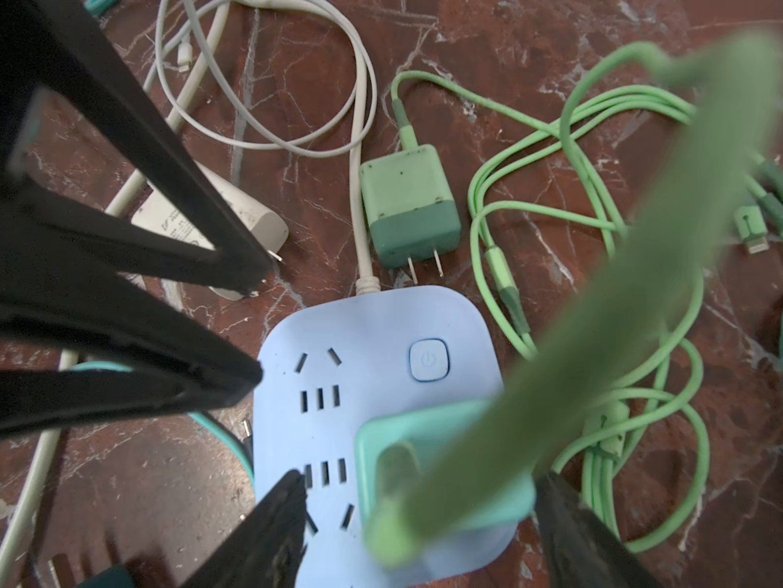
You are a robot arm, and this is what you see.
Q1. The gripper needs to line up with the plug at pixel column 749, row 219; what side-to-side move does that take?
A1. 6.4 inches to the right or so.

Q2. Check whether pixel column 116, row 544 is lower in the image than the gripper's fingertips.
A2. Yes.

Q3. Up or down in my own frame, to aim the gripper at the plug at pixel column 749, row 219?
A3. You'd move up.

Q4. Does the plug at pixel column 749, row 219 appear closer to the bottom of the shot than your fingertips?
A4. No.

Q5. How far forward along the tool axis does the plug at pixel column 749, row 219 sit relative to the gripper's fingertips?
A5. 3.7 inches from the fingertips.

